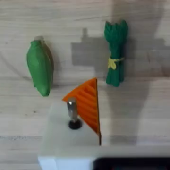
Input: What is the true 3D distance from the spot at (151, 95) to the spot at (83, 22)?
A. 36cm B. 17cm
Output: B
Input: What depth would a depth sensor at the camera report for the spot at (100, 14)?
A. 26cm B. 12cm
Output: A
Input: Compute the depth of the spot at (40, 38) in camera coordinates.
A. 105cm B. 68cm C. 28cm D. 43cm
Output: C
